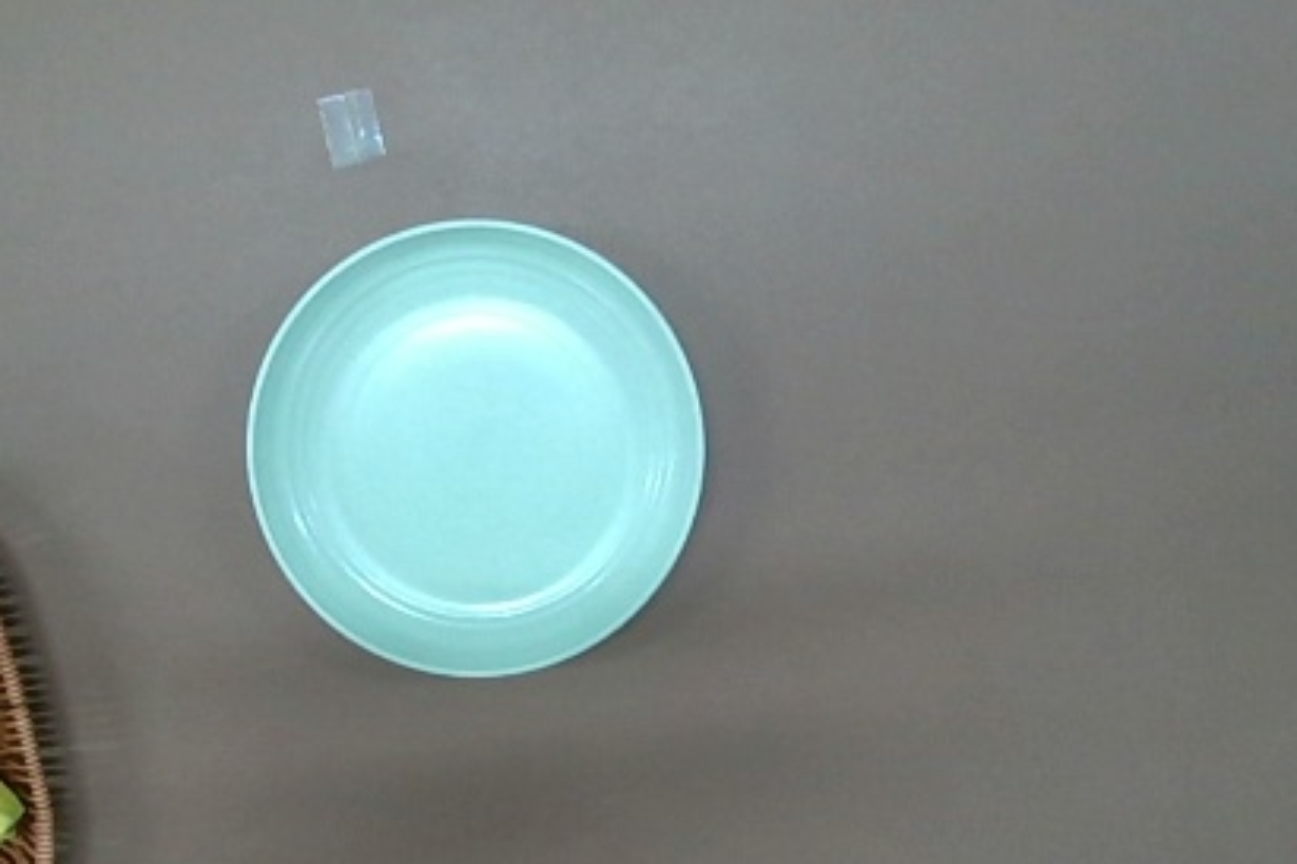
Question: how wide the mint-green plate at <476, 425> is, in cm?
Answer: roughly 19.7 cm

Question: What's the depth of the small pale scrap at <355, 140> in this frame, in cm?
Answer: The small pale scrap at <355, 140> sits about 53.0 cm away.

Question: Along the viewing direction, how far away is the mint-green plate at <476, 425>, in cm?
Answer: Maybe 54.6 cm.

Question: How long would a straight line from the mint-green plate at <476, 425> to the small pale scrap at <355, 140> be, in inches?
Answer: Roughly 5.2 in in a straight line.

